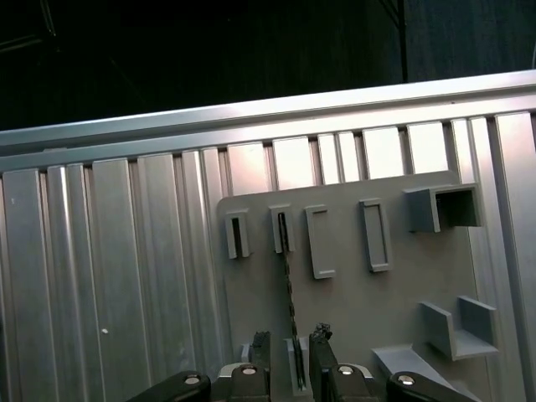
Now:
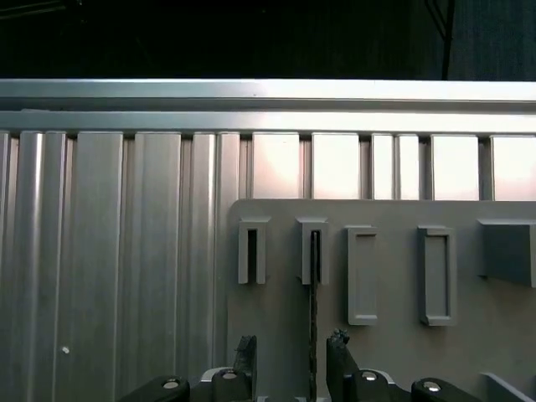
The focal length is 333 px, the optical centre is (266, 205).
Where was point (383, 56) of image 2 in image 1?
[345, 49]
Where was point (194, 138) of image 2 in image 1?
[183, 155]
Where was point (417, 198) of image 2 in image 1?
[358, 179]
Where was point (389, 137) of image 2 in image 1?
[331, 136]
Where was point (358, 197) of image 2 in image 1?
[313, 184]
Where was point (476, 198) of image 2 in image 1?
[401, 174]
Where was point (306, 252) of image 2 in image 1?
[276, 229]
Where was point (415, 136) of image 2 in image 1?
[350, 133]
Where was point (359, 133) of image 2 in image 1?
[308, 136]
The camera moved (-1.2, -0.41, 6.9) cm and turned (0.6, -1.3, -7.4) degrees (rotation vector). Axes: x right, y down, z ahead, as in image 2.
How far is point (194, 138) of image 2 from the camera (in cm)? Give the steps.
Same point in image 1: (183, 155)
Lens distortion: small
With the camera's turn undone = (183, 155) rotated by (-0.6, 1.3, 7.4) degrees = (198, 149)
Shift in y = 149 - 138 = 11 px
Pixels from centre = 149 - 205 = -56 px
Depth = (focal length × move down - pixels from centre × move ahead) / shift = (333 × (-0.41) - (-56) × 6.9) / 11 = (-136.53 - (-386.4)) / 11 = 249.87 / 11 = 22.7 cm
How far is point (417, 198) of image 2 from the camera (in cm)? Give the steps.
Same point in image 1: (358, 179)
Lens distortion: small
With the camera's turn undone = (358, 179) rotated by (-0.6, 1.3, 7.4) degrees = (368, 195)
Shift in x = 368 - 417 = -49 px
Pixels from centre = 368 - 266 = 102 px
Depth = (focal length × move right - pixels from centre × move ahead) / shift = (333 × (-1.2) - 102 × 6.9) / (-49) = (-399.6 - 703.8) / (-49) = -1103.4 / (-49) = 22.5 cm
